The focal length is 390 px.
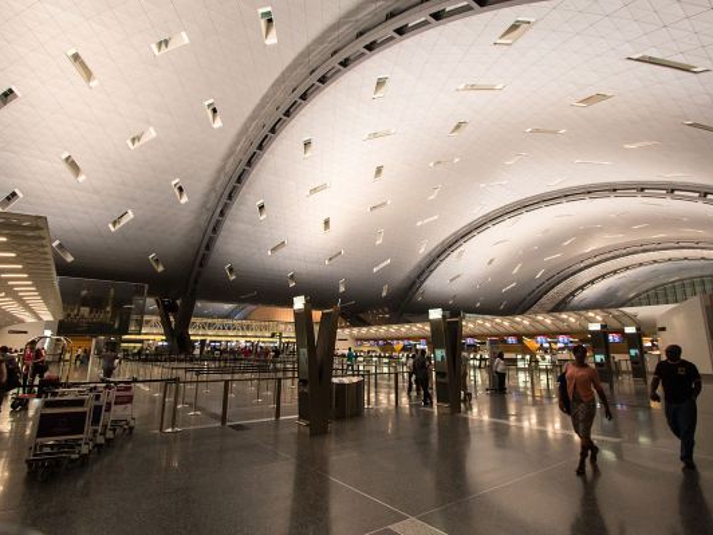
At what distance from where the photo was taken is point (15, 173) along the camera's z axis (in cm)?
1851

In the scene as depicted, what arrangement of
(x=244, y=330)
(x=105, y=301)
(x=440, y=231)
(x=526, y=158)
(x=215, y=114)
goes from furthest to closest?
(x=244, y=330) → (x=440, y=231) → (x=105, y=301) → (x=526, y=158) → (x=215, y=114)

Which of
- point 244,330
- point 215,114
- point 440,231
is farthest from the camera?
point 244,330

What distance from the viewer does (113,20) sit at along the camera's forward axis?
12.9 meters

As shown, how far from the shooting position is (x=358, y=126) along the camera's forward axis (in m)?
19.5

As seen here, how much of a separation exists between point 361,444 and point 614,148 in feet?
67.2

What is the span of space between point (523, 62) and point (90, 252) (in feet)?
91.8

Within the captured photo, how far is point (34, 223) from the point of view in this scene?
674cm

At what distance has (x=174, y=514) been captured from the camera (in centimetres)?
367

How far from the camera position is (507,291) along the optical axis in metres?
51.7

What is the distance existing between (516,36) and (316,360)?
13.0 metres

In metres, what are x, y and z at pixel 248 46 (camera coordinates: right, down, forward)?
(-4.06, -8.32, 14.62)

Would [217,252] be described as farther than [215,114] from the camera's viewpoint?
Yes

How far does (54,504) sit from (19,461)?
2.03 m

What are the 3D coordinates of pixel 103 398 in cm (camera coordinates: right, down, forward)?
(-381, 198, 586)

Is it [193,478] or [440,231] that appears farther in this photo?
[440,231]

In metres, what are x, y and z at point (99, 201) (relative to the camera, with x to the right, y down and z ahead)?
(-14.51, -3.71, 21.98)

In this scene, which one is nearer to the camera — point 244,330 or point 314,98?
point 314,98

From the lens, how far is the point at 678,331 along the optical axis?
20.4 meters

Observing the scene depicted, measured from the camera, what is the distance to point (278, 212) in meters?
26.0

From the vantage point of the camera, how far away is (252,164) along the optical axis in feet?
70.5

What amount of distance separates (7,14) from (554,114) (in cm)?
2046

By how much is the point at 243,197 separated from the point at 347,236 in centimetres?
899
